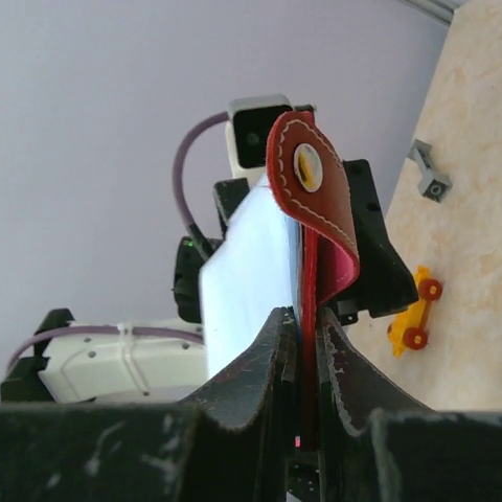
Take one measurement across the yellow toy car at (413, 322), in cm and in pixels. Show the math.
Physical span ≈ 10.8 cm
Endpoints: (397, 356), (434, 279)
Span in pixels = √((434 − 397)² + (356 − 279)²) = 85 px
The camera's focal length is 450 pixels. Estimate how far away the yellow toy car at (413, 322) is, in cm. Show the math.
Depth = focal length × physical span / span in pixels = 450 × 10.8 / 85 = 57.2 cm
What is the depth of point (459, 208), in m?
0.59
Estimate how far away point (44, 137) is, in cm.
71.2
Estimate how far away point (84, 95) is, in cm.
72.3
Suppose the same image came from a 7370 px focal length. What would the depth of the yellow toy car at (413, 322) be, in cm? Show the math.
Depth = focal length × physical span / span in pixels = 7370 × 10.8 / 85 = 936.4 cm
